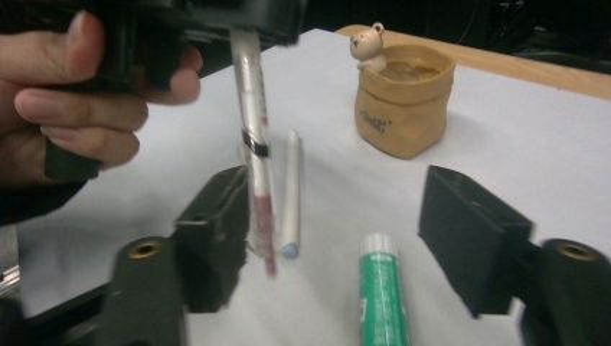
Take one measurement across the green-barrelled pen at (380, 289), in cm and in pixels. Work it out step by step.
Physical size ≈ 2.2 cm
Opposite edges: (361, 290), (401, 289)
Size in pixels = √((401 - 361)² + (290 - 289)²) = 40 px
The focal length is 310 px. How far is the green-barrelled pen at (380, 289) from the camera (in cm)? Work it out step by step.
Distance = focal length × physical size / size in pixels = 310 × 2.2 / 40 = 17.1 cm
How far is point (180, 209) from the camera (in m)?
0.279
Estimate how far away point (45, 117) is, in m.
0.139
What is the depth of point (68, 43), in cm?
12.9
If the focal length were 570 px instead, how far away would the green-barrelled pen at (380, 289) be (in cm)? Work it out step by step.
Distance = focal length × physical size / size in pixels = 570 × 2.2 / 40 = 31.4 cm
